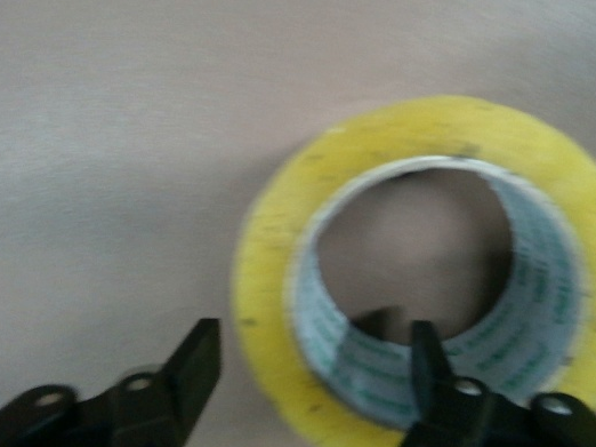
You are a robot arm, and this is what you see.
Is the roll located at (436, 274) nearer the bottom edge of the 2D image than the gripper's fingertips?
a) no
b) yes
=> a
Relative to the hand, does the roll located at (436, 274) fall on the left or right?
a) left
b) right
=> b
